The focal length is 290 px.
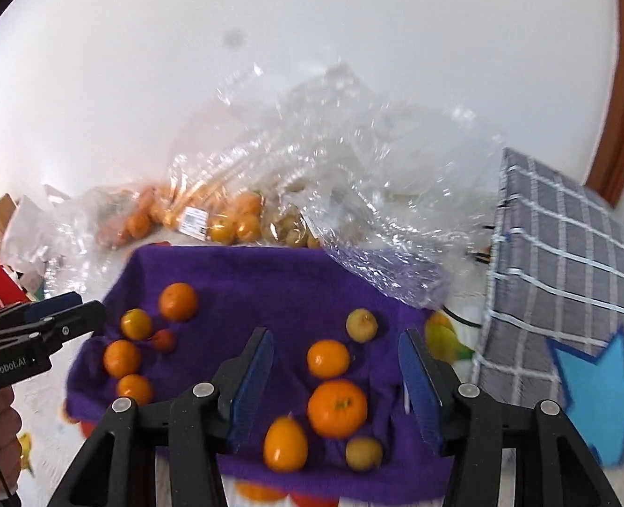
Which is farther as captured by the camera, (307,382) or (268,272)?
(268,272)

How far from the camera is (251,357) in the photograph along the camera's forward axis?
90mm

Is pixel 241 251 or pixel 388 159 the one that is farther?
pixel 241 251

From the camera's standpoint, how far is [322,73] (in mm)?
317

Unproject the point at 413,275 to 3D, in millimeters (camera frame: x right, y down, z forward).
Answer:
(88, 19, 238)

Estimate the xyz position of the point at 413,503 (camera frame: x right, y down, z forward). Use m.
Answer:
(0.063, 0.166, 0.128)

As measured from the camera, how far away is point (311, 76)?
32.1cm

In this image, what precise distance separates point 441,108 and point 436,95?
20mm

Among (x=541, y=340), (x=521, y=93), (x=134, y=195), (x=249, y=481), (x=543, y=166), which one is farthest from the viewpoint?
(x=134, y=195)

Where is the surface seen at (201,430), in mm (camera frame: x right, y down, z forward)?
(-28, 43, 58)

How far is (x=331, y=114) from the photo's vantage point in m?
0.307

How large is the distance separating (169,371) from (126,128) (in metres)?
0.411

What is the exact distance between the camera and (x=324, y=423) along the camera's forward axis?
174mm

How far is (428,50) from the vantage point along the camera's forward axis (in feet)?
0.900

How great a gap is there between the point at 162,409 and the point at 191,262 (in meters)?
0.264

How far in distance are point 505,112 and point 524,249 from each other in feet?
0.761

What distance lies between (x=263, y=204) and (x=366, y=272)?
17.4 cm

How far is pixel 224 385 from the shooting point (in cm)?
7.7

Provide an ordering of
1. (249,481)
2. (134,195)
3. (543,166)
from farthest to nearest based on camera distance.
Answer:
(134,195) > (543,166) > (249,481)

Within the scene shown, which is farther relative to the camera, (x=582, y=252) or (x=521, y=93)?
(x=521, y=93)

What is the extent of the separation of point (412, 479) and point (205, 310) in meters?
0.247

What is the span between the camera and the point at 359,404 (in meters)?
0.176

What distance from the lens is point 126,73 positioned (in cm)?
32.1
